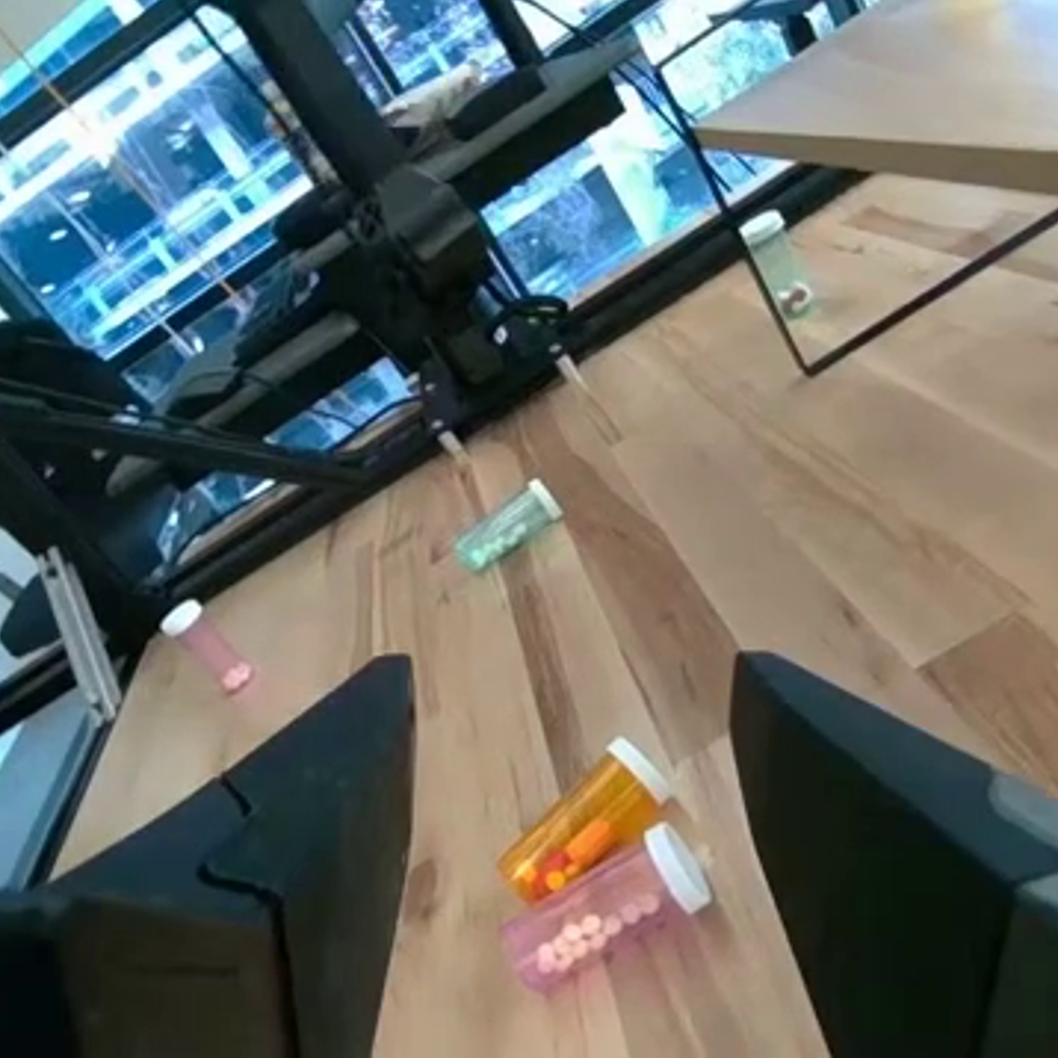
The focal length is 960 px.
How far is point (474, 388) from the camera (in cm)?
74.9
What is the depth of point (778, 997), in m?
0.26
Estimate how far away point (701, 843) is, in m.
0.31
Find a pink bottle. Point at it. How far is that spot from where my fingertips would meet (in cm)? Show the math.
Where the fingertips would meet: at (591, 689), depth ≈ 10.9 cm
Pink bottle: at (639, 893), depth ≈ 30.4 cm
Ahead = object depth - fingertip depth = 30.4 - 10.9 = 19.5 cm
Right of the fingertips ≈ 3.4 cm
Down from the fingertips ≈ 9.9 cm
Straight-line distance = sqrt(ahead^2 + right^2 + down^2) = sqrt(19.5^2 + 3.4^2 + 9.9^2) = 22.1 cm
